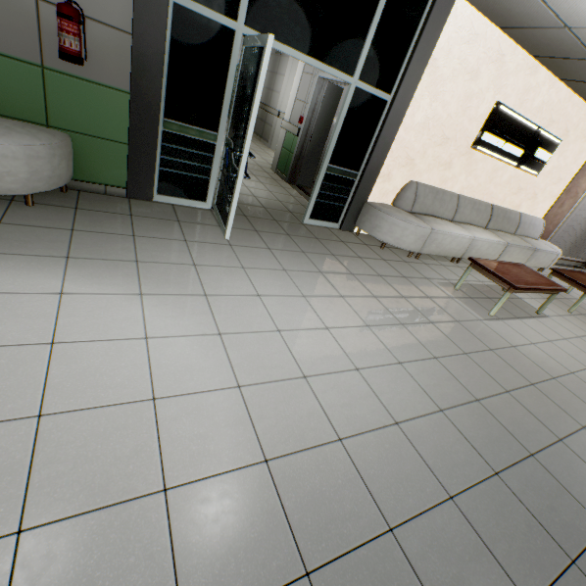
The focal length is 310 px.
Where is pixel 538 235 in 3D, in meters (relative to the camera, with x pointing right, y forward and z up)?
(6.21, 7.92, 1.44)

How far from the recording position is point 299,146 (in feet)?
22.4

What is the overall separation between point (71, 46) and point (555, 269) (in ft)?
25.4

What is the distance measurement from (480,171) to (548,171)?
226 centimetres

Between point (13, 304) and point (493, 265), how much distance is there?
214 inches

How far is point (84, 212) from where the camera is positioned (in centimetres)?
325

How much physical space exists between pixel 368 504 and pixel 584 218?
1092 cm

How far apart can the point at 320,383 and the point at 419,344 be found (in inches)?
55.1

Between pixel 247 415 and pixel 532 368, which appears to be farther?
pixel 532 368

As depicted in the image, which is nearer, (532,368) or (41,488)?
(41,488)

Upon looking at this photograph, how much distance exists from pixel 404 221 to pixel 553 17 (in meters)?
2.77

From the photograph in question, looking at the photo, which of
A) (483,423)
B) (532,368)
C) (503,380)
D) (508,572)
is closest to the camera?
(508,572)

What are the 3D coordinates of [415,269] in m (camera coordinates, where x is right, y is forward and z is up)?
(1.97, 5.01, 0.36)

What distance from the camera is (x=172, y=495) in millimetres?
1387

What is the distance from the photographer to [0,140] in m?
2.58

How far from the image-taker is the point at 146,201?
395 cm

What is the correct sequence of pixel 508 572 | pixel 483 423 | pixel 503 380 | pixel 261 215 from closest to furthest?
pixel 508 572 < pixel 483 423 < pixel 503 380 < pixel 261 215

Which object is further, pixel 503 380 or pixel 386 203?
pixel 386 203

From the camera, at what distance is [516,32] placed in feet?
14.5

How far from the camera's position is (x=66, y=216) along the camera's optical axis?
3.07m

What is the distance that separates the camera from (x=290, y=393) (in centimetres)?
209

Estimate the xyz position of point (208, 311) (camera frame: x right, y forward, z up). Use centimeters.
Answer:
(-68, 254, -15)

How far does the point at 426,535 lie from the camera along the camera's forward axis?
1.58 meters
